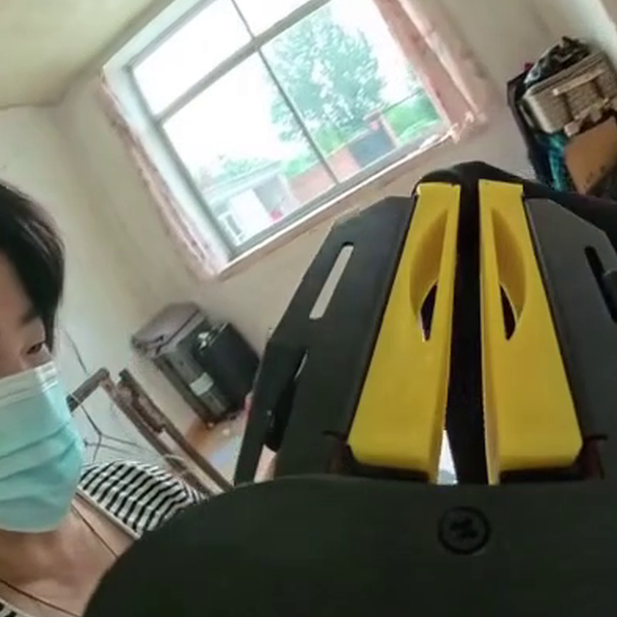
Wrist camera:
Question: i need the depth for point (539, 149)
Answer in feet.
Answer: 7.0

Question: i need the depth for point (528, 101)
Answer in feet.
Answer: 6.3

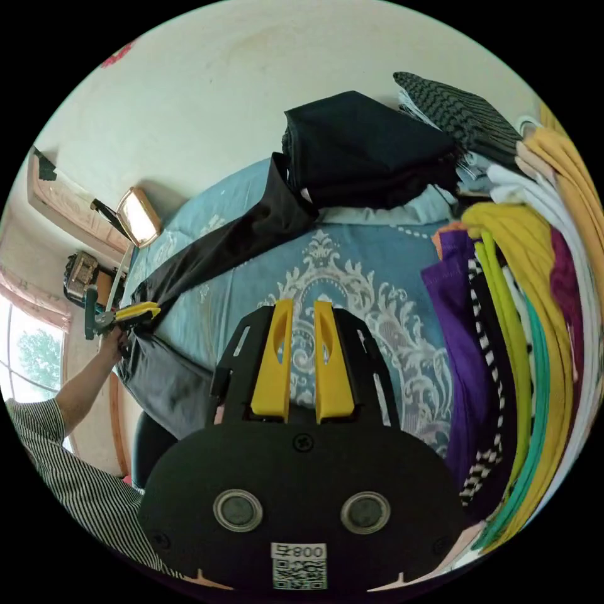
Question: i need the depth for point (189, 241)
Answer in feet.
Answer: 1.7

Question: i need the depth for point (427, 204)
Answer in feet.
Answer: 0.7

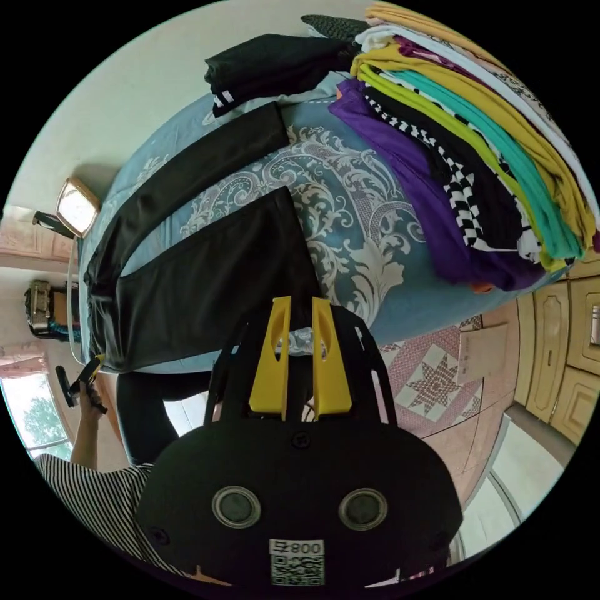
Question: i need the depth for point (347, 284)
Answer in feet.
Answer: 0.6

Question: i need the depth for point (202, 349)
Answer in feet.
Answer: 0.7

